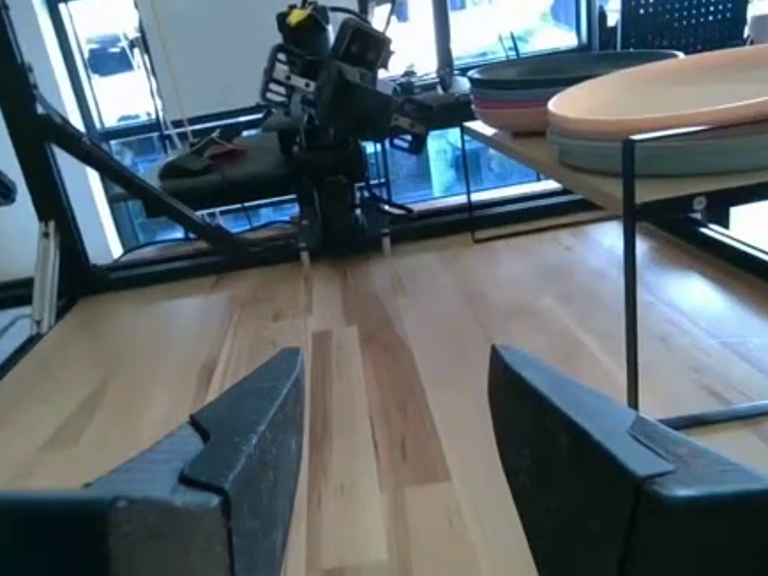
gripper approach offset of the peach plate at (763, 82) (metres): 0.323
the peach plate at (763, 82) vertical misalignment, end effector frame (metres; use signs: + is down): -0.040
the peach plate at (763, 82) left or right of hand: right
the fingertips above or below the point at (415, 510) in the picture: above
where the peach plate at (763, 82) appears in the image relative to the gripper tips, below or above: above
